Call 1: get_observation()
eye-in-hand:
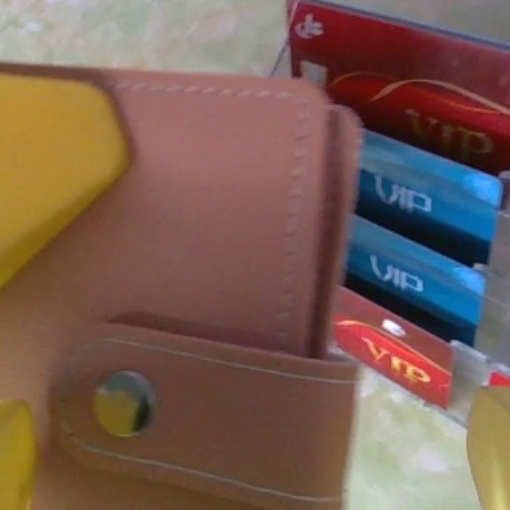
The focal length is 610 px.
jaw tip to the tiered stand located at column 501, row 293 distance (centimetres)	13
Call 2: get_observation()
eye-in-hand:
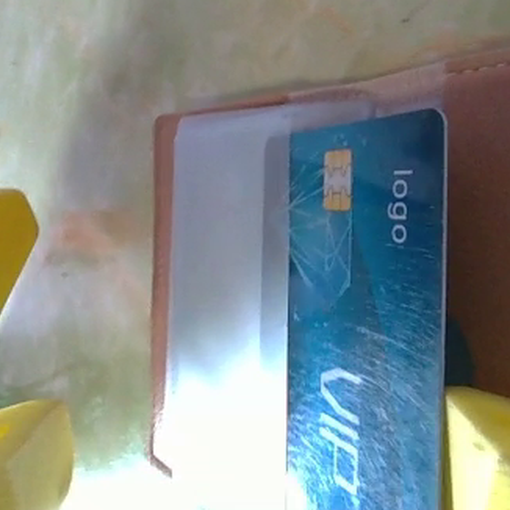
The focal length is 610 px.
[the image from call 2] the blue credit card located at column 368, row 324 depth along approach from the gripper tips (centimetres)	1
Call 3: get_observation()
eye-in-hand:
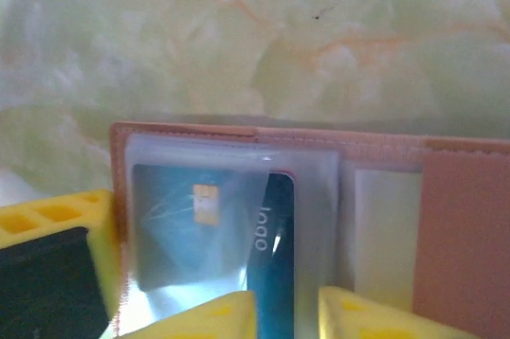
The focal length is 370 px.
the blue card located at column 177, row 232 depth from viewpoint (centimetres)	11
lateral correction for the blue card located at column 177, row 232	left
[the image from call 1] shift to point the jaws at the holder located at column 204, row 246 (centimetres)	left by 1 and up by 2
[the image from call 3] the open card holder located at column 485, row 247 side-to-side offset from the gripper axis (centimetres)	right by 4
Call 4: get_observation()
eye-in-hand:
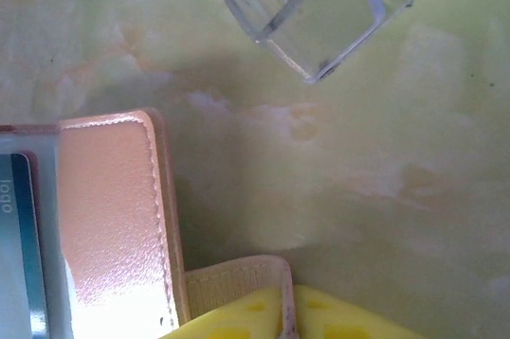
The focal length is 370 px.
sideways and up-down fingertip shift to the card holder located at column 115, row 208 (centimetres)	left by 5 and up by 1
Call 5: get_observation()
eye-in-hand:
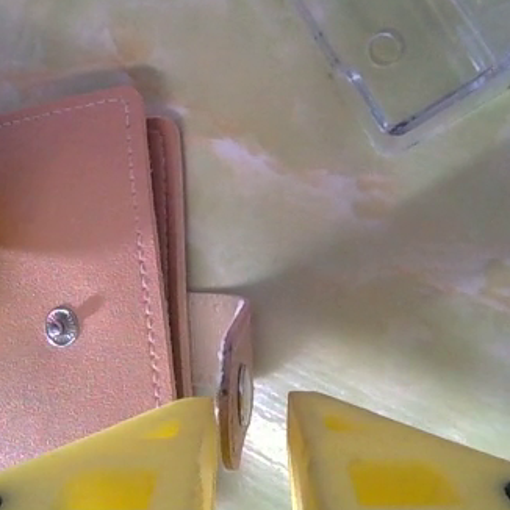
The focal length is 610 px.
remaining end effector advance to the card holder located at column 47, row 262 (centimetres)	6
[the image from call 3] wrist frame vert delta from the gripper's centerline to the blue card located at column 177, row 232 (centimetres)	up by 1
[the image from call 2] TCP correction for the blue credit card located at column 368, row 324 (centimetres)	right by 2 and up by 1
